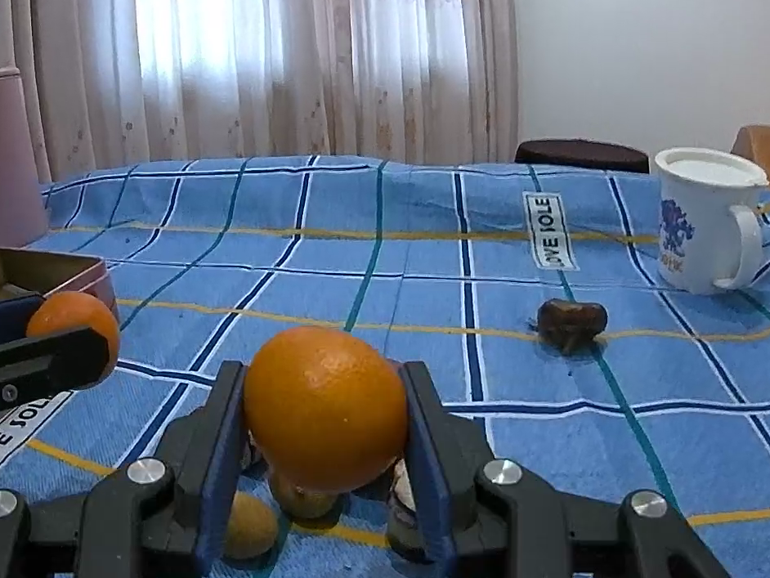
Operator: To keep the white mug from colliding with the orange @ (324,400), which sideways direction in the image should it not be moved, left or right?
Options: right | left
Robot: left
Operator: Rotate the picture 90 degrees clockwise: which edge, top or bottom, is the white mug now closer to?
Options: top | bottom
Robot: bottom
Operator: In a top-to-bottom list of what's in the photo, would the orange @ (324,400) be placed after the white mug?
Options: yes | no
Robot: yes
